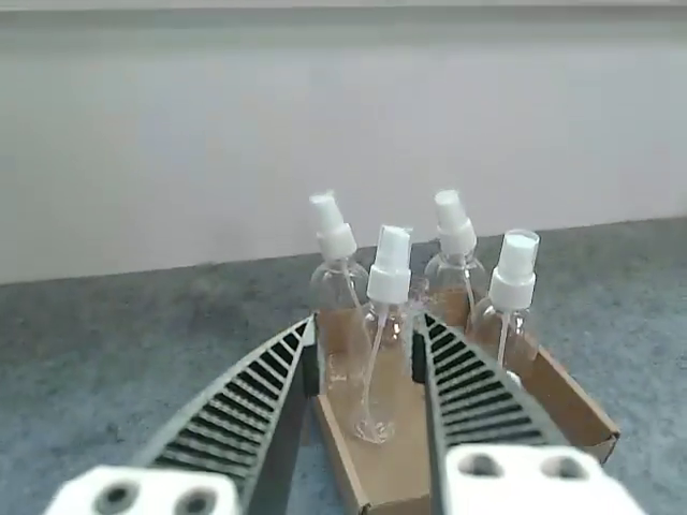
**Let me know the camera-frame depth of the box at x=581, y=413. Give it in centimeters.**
Roughly 29.0cm

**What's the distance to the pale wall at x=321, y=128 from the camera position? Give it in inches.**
Roughly 17.5in

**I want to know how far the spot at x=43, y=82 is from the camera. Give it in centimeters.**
Roughly 38.2cm

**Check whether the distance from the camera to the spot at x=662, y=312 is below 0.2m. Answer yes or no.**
No

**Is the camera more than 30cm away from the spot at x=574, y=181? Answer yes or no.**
Yes

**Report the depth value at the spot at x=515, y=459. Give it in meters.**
Roughly 0.077m

